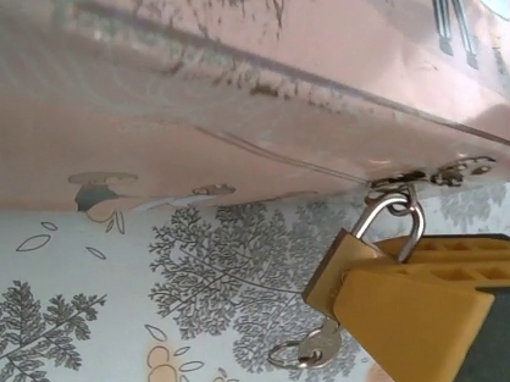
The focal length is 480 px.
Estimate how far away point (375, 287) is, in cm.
13.2
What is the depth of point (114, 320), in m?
0.15
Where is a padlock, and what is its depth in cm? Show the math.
Pixel: (349, 252)
Endpoints: (309, 304), (417, 204)
Size in the image = √((417 - 309)² + (304 - 204)²) = 147 px
Real size ≈ 4.4 cm
Depth = focal length × real size / size in the image = 480 × 4.4 / 147 = 14.4 cm
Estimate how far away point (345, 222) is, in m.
0.24
